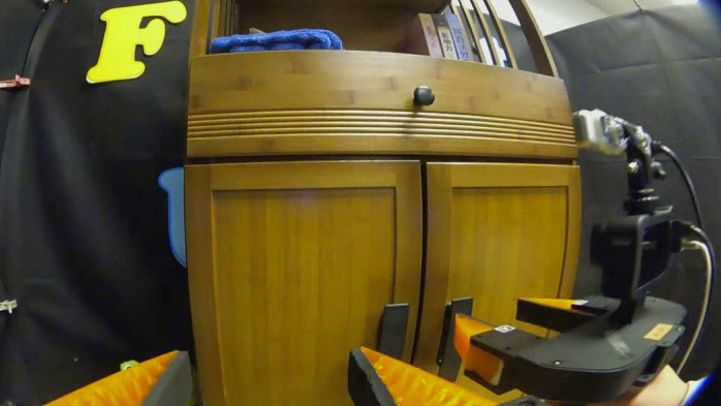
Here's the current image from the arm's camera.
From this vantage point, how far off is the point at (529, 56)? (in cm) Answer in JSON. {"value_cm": 112.4}
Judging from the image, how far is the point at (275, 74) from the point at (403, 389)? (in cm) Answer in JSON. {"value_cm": 38.7}
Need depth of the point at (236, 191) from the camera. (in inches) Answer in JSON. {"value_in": 13.9}
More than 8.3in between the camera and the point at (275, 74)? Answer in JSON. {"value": true}
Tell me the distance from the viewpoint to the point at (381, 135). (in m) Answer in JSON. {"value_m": 0.389}
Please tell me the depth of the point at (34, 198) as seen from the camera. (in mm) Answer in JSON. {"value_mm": 558}
